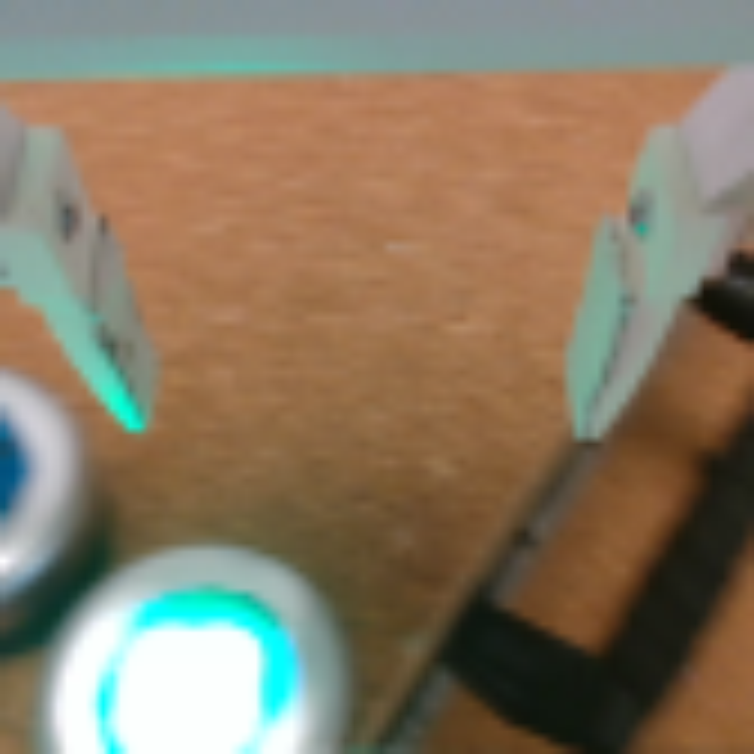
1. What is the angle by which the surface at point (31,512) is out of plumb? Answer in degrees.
59
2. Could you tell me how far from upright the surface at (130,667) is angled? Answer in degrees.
87
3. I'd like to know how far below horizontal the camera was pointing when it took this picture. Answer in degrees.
61
